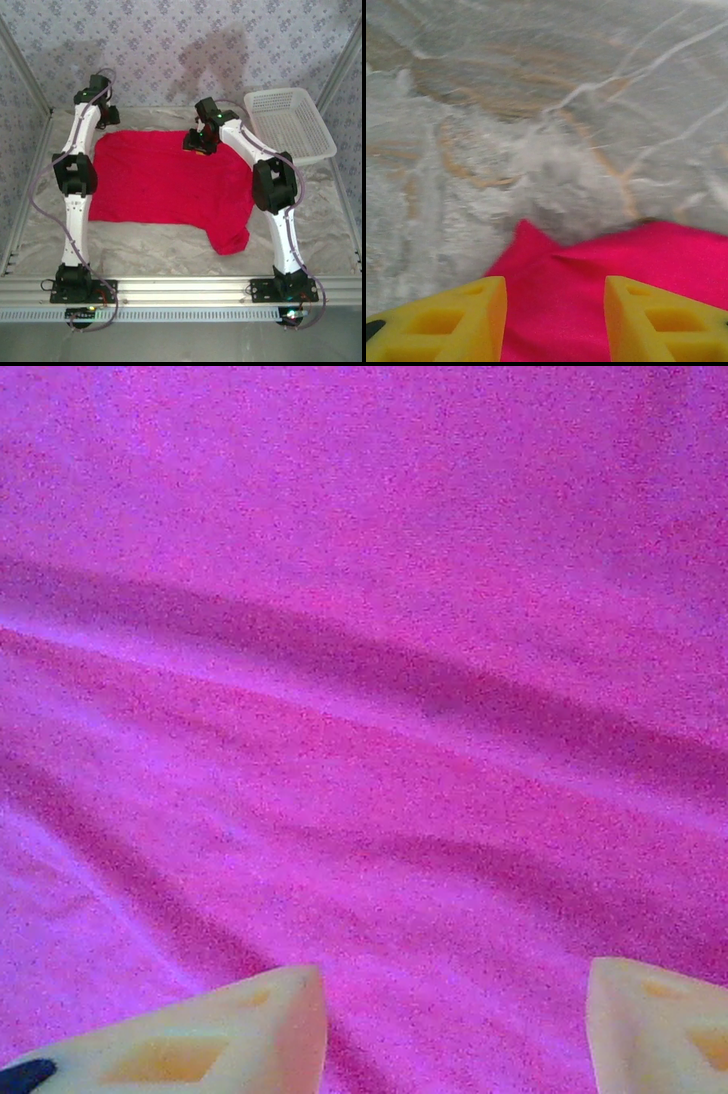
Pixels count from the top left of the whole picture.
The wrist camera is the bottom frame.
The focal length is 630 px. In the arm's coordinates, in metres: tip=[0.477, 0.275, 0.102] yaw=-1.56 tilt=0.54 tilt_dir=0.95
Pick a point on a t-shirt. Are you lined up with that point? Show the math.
T-shirt: at (448, 689)
Spot straight below the gripper: (586, 848)
Error right in the picture ≈ -0.038 m
Error up in the picture ≈ 0.042 m
Picture right, in the arm's axes = (cos(yaw), sin(yaw)) = (cos(-1.56), sin(-1.56)) = (0.011, -1.000)
Picture up, in the arm's axes = (-sin(yaw), cos(yaw)) = (1.000, 0.011)
Move = error right × picture right + error up × picture up = -0.038 × (0.011, -1.000) + 0.042 × (1.000, 0.011) = (0.042, 0.038) m
Goal = tip + move = (0.477, 0.275) + (0.042, 0.038) = (0.519, 0.313) m
Distance to move = √(0.042² + 0.038²) = 0.057 m
Lined up (within 0.02 m)? 0.057 ≥ 0.02, so no
